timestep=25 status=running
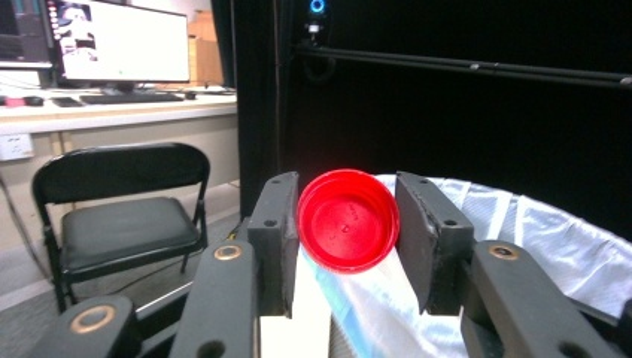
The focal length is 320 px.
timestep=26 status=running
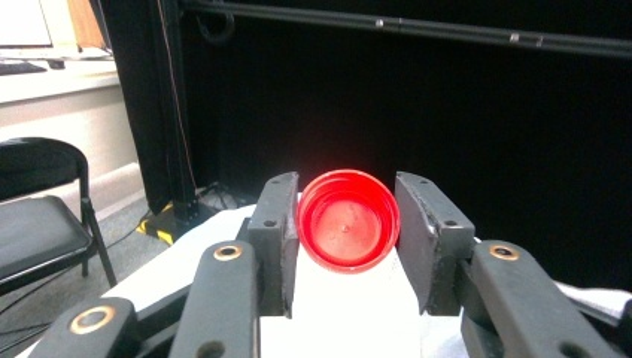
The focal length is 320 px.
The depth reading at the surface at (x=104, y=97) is 155.9 centimeters.
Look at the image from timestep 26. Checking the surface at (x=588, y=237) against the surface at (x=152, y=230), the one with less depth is the surface at (x=588, y=237).
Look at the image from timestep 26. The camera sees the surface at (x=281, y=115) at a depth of 147.4 centimeters.
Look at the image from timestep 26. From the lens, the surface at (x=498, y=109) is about 111.0 centimeters away.
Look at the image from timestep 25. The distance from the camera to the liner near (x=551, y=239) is 29.6 centimeters.
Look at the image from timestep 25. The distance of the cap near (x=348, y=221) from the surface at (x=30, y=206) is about 156.4 centimeters.
